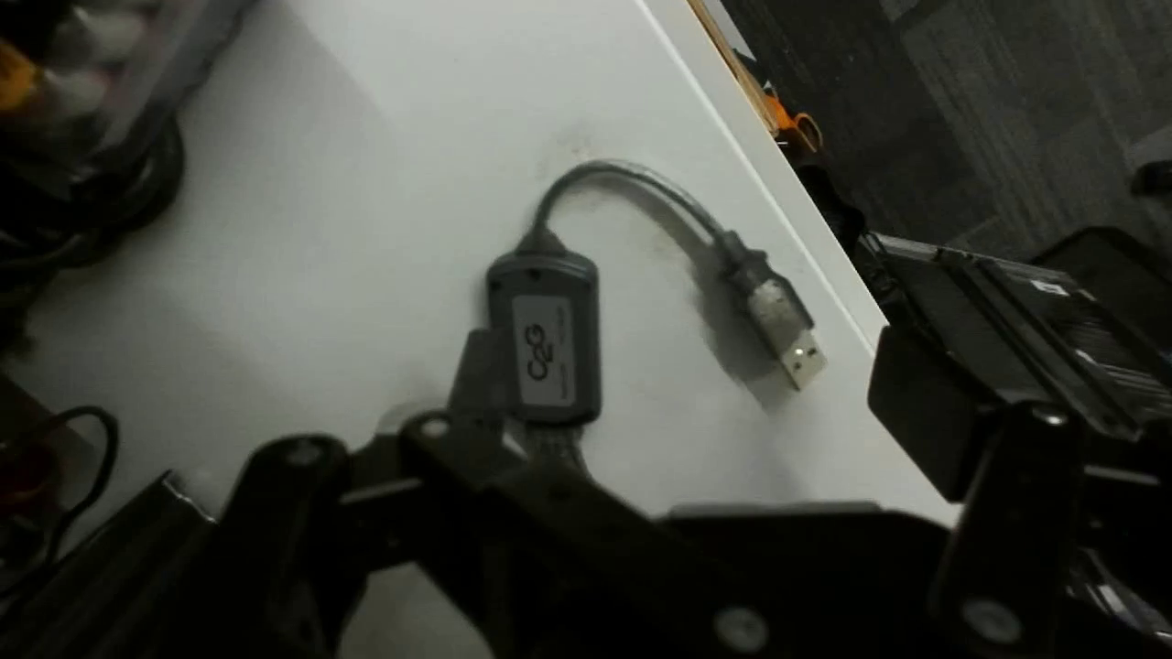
| the plug located at (766, 298) size along longest axis | 5.1 cm |
| the plug located at (766, 298) breadth | 1.5 cm |
